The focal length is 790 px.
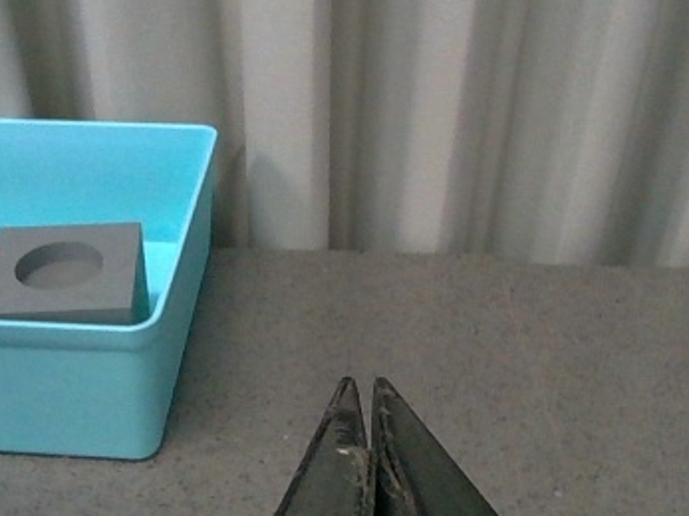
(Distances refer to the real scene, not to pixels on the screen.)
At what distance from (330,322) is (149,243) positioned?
167 millimetres

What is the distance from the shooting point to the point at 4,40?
0.534 m

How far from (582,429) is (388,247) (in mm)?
233

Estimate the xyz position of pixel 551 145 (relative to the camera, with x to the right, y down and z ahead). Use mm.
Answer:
(158, -87, 620)

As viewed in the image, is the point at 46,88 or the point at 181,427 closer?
the point at 181,427

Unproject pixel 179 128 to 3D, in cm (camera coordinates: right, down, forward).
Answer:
(-12.0, -9.5, 56.4)

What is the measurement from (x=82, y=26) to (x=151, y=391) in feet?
0.950

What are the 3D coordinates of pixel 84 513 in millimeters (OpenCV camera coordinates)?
(-133, 131, 400)

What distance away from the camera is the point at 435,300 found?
57.3 cm

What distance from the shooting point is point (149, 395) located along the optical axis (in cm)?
40.3

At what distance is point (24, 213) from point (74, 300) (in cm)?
21.6

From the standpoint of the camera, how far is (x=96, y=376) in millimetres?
387

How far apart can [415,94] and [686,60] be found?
0.197m

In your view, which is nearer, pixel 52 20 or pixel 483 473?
pixel 483 473

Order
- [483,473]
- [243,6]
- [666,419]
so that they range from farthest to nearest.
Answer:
[243,6], [666,419], [483,473]

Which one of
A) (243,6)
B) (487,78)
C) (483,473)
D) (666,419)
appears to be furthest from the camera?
(487,78)

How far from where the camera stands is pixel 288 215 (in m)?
0.614

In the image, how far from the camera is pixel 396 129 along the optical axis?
1.976 ft

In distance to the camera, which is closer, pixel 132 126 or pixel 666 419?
pixel 666 419

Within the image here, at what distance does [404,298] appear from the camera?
1.872ft

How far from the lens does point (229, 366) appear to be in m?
0.500

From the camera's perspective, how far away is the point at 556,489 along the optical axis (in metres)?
0.435

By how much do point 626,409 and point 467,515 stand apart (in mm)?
446
